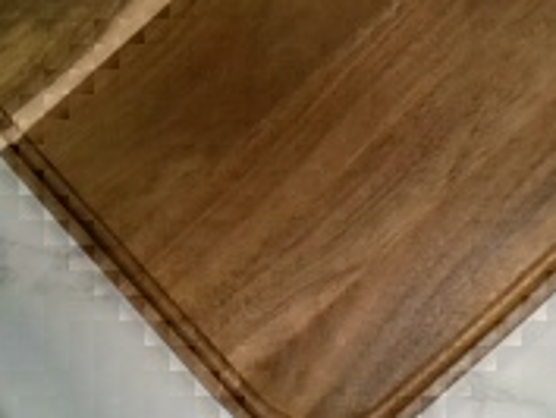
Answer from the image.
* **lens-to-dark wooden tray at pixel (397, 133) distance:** 447 millimeters
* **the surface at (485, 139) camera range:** 442 millimeters
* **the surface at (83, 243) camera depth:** 465 millimeters
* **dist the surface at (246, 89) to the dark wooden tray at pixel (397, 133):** 74 millimeters
